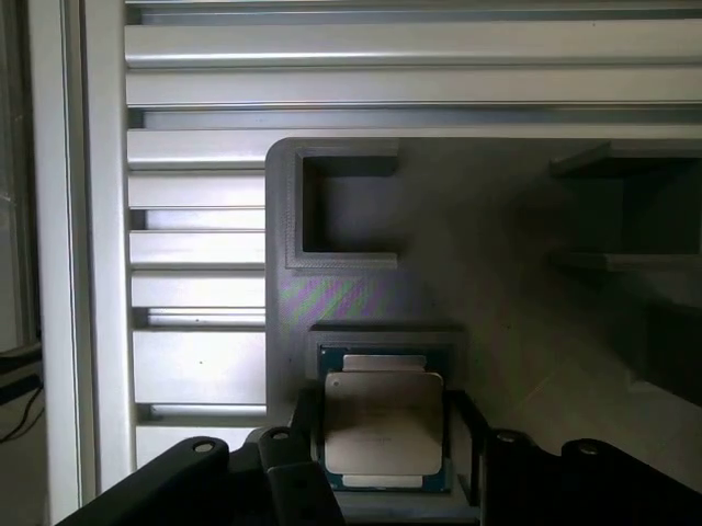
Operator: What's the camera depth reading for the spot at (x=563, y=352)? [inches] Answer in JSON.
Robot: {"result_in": 6.4}
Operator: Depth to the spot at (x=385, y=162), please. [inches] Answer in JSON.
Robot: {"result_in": 5.3}
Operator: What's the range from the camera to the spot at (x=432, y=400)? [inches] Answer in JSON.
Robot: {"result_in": 5.8}
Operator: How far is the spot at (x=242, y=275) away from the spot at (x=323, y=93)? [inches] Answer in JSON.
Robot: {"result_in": 3.0}
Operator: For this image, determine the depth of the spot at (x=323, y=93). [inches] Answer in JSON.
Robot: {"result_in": 6.5}
